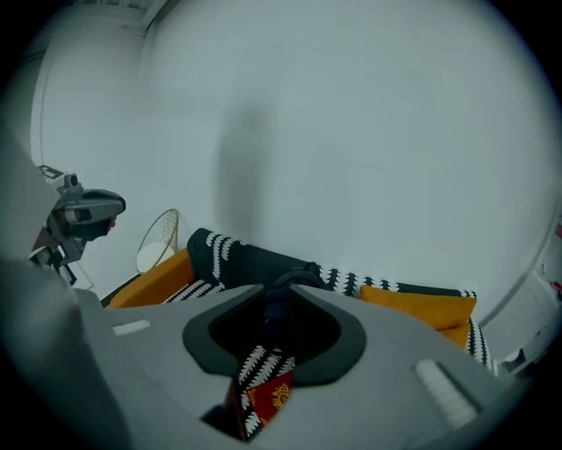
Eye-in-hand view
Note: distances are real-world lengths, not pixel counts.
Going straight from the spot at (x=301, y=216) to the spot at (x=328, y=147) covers 25 centimeters.
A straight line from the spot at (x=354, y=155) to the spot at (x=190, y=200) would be 88 centimeters long.
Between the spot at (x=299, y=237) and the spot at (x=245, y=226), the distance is 27 centimeters.
